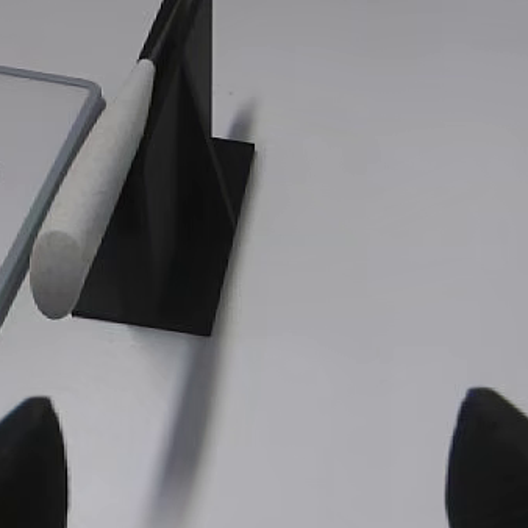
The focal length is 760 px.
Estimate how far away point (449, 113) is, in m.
0.54
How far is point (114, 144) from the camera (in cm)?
29.6
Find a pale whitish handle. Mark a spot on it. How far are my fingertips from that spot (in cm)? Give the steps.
Where the fingertips would meet: pixel (262, 454), depth ≈ 12.1 cm
Pale whitish handle: pixel (74, 227), depth ≈ 26.3 cm
Forward = object depth - fingertip depth = 26.3 - 12.1 = 14.2 cm
Right of the fingertips ≈ -6.6 cm
Down from the fingertips ≈ -4.8 cm
Distance = √(forward² + right² + down²) = √(14.2² + (-6.6)² + (-4.8)²) = 16.4 cm
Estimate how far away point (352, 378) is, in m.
0.40
